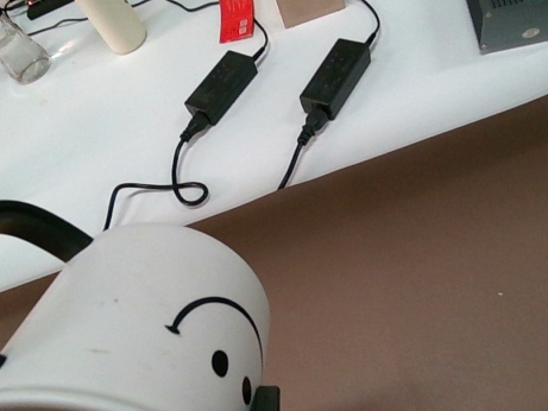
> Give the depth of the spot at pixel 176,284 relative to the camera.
That's 14.6 centimeters.
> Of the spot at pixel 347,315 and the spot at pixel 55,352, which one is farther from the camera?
It's the spot at pixel 347,315.
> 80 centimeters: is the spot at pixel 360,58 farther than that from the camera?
No
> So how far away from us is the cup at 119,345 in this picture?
12.0 centimeters, roughly.
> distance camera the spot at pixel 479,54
Close to 58.1 centimeters.
